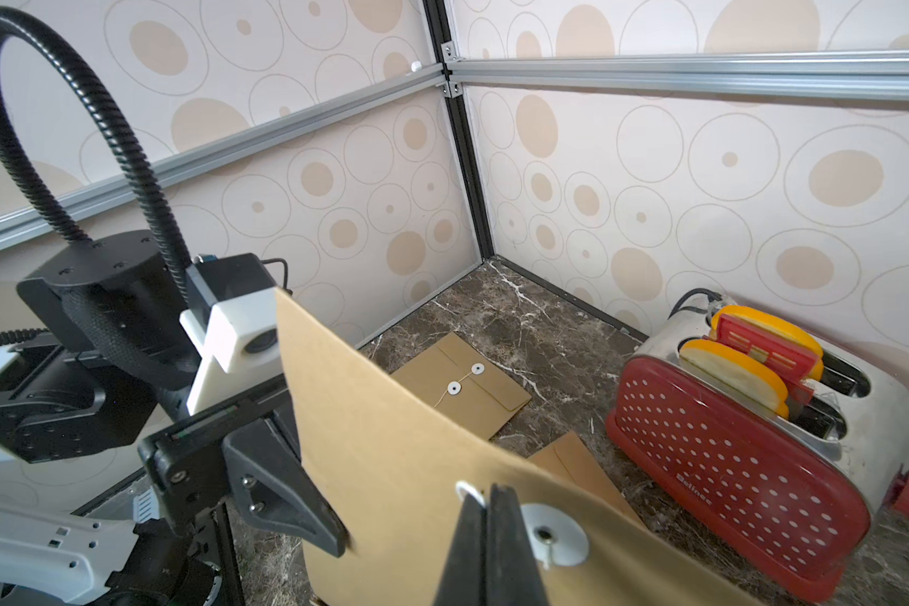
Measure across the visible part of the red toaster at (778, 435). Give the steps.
Actual span ≈ 24.0 cm
Opposite edges: (706, 524), (847, 352)
Span in the image = √((847 − 706)² + (524 − 352)²) = 222 px
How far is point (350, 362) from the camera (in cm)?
11.6
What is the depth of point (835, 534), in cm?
31.6
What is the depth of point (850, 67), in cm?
31.7
